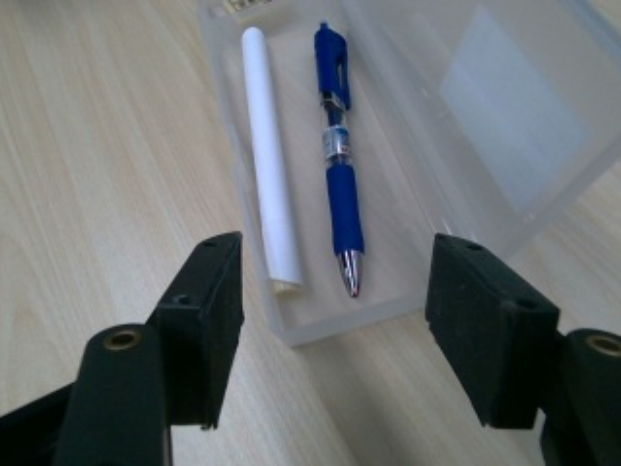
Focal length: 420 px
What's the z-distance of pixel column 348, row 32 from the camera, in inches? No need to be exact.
Approximately 9in.
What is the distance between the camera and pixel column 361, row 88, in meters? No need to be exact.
I'd say 0.21m.
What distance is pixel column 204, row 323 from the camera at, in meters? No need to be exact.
It's about 0.07m away.
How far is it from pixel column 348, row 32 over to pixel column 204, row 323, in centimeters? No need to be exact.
Around 20cm, point to point.
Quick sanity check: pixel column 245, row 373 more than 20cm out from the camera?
no
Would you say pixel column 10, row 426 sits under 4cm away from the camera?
no
